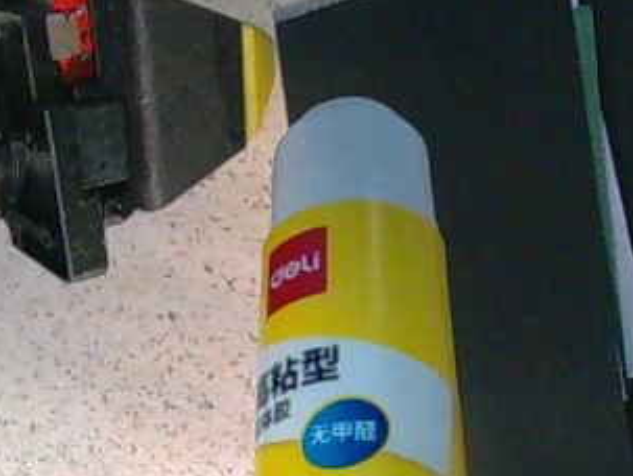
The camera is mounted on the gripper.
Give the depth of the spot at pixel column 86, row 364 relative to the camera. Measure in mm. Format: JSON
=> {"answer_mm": 353}
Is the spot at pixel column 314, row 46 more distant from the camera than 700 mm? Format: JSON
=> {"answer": false}
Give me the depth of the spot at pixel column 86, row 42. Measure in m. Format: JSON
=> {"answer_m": 0.182}
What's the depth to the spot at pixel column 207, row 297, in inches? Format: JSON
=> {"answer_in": 12.6}
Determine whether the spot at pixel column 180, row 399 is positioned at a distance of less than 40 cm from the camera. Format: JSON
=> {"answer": true}
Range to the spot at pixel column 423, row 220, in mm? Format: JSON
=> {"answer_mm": 106}
